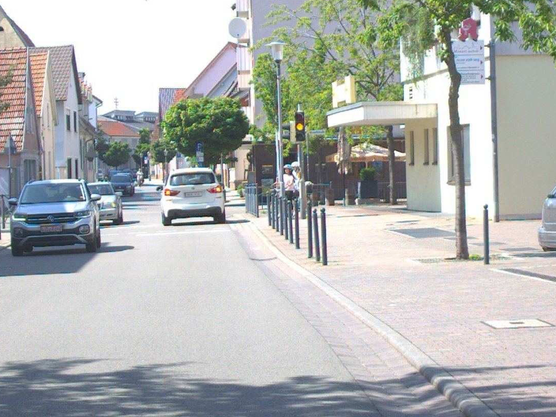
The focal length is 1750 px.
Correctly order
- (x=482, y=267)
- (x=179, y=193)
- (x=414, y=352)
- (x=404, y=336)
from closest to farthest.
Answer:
1. (x=414, y=352)
2. (x=404, y=336)
3. (x=482, y=267)
4. (x=179, y=193)

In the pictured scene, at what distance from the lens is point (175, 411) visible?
10685 mm

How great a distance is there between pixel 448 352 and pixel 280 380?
1737 millimetres

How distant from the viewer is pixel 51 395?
453 inches

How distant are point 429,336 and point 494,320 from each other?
64.3 inches

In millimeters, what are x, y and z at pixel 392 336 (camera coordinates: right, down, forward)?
(985, 1098, 15100)

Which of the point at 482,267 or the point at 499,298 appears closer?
the point at 499,298

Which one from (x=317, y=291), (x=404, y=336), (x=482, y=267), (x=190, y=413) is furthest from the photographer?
(x=482, y=267)

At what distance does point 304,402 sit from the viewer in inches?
438

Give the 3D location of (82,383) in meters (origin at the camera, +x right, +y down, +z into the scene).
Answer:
(-1.35, 1.20, 12.08)

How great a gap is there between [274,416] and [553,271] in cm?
1271

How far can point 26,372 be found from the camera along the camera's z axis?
12.7 metres

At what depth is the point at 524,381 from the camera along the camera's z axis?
38.2 ft

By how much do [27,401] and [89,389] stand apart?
0.66 metres

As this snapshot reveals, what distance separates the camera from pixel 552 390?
36.7 feet

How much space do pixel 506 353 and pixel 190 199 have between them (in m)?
36.3

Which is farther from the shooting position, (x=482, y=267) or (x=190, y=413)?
(x=482, y=267)

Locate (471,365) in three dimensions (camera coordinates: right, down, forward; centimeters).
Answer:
(140, 112, 1261)

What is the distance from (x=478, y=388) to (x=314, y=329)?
15.3ft

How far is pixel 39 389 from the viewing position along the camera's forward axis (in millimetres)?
11670

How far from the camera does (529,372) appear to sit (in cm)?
1229

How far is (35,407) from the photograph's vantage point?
427 inches

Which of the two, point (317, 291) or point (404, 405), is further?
point (317, 291)
